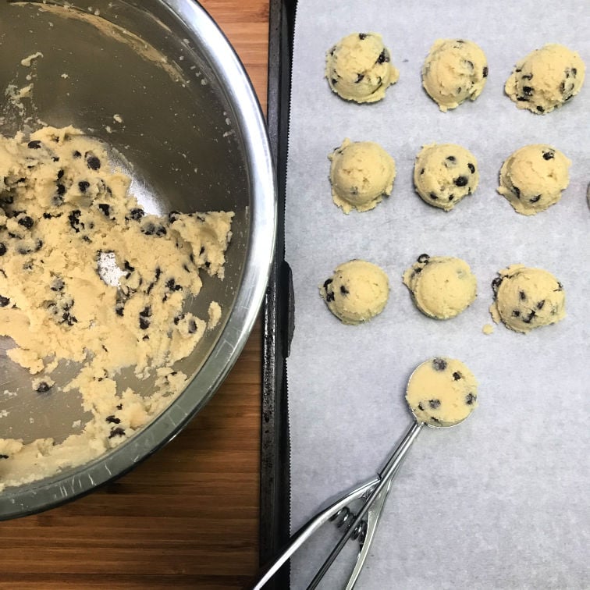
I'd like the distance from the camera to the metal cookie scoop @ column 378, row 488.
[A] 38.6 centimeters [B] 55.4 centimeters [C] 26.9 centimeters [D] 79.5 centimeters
A

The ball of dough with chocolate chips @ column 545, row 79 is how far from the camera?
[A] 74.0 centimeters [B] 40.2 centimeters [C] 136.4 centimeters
B

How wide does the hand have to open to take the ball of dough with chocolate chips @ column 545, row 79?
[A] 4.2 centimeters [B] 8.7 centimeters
A

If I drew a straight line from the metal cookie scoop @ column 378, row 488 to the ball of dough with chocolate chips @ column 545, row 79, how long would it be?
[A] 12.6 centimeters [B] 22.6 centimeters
B

